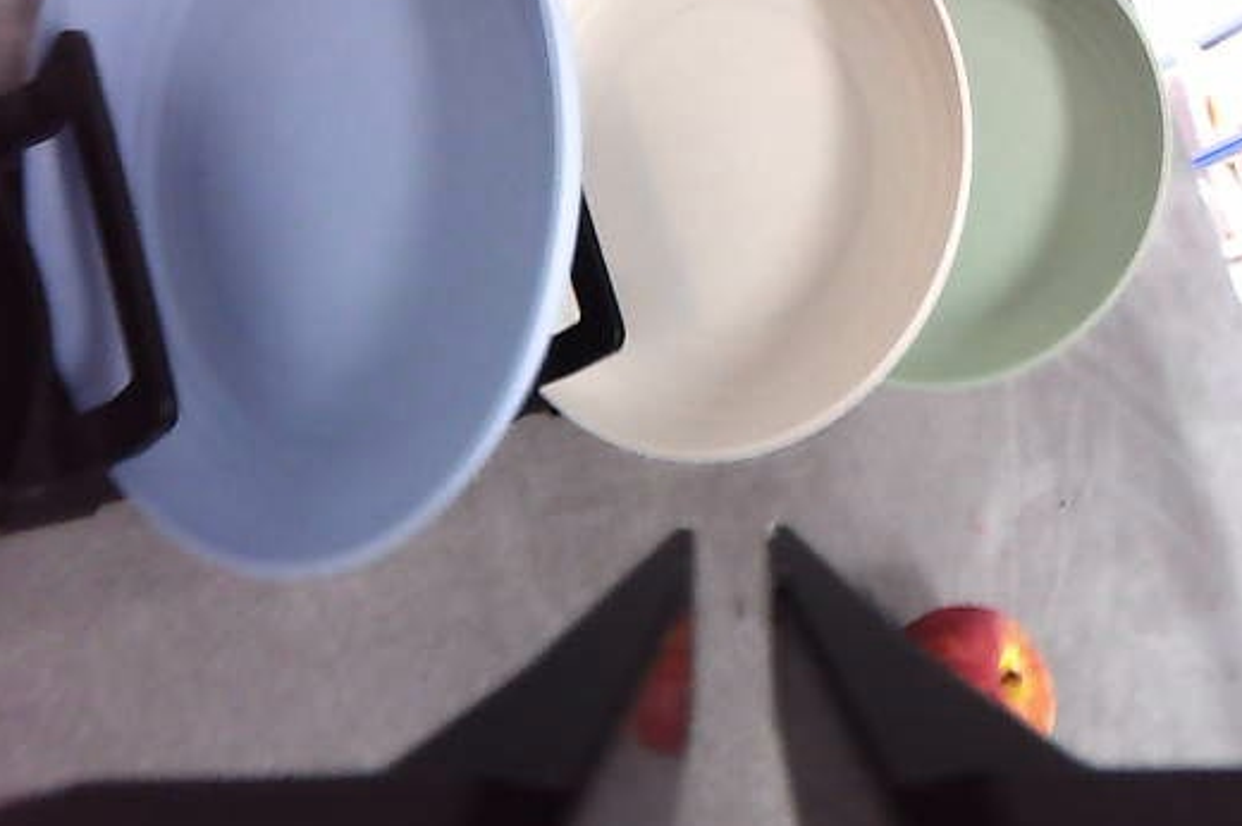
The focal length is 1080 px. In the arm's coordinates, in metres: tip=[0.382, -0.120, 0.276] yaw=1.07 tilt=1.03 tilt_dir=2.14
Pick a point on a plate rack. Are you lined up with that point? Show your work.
Plate rack: at (46, 321)
Spot straight below the gripper: (148, 803)
Offset right in the picture ~ -0.062 m
Offset up in the picture ~ 0.118 m
Picture right, in the arm's axes = (cos(yaw), sin(yaw)) = (cos(1.07), sin(1.07)) = (0.480, 0.877)
Picture up, in the arm's axes = (-sin(yaw), cos(yaw)) = (-0.877, 0.480)
Move = offset right * picture right + offset up * picture up = -0.062 * (0.480, 0.877) + 0.118 * (-0.877, 0.480) = (-0.133, 0.002) m
Goal = tip + move = (0.382, -0.120) + (-0.133, 0.002) = (0.249, -0.118) m
Length of the move = sqrt((-0.133)**2 + 0.002**2) = 0.133 m
Lined up (within 0.02 m)? 0.133 >= 0.02, so no
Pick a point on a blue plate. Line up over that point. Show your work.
Blue plate: at (311, 177)
Spot straight below the gripper: (148, 803)
Offset right in the picture ~ -0.020 m, after correcting for the viewing angle (in raw pixels, the point is right of the landing spot)
Offset up in the picture ~ 0.139 m
Picture right, in the arm's axes = (cos(yaw), sin(yaw)) = (cos(1.07), sin(1.07)) = (0.480, 0.877)
Picture up, in the arm's axes = (-sin(yaw), cos(yaw)) = (-0.877, 0.480)
Move = offset right * picture right + offset up * picture up = -0.020 * (0.480, 0.877) + 0.139 * (-0.877, 0.480) = (-0.132, 0.049) m
Goal = tip + move = (0.382, -0.120) + (-0.132, 0.049) = (0.250, -0.071) m
Length of the move = sqrt((-0.132)**2 + 0.049**2) = 0.141 m
Already lined up (within 0.02 m)? 0.141 >= 0.02, so no
